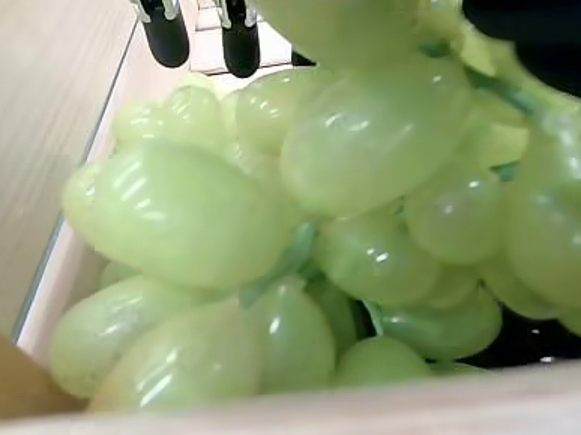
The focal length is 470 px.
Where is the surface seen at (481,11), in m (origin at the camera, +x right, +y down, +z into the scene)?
(0.026, -0.028, 0.064)

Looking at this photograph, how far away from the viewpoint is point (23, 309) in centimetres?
13.3

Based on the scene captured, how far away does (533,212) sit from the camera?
9.1 centimetres

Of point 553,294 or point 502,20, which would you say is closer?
point 502,20

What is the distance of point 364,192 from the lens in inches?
3.67

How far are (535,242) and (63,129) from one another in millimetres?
152

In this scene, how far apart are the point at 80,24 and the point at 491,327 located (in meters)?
0.196

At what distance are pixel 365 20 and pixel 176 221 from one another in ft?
0.170

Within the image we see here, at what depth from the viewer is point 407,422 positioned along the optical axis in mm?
58

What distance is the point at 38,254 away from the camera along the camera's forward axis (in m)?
0.140

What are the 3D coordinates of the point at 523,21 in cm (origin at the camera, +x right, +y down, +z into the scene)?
(3.0, -2.5, 6.0)

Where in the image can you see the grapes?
[317, 224]

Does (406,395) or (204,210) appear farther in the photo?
(204,210)

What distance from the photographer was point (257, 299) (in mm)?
100

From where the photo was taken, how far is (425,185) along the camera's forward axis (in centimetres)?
10.7

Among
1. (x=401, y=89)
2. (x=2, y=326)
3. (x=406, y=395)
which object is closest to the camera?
(x=406, y=395)

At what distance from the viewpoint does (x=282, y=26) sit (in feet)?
0.273

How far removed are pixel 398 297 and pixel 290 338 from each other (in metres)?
0.027
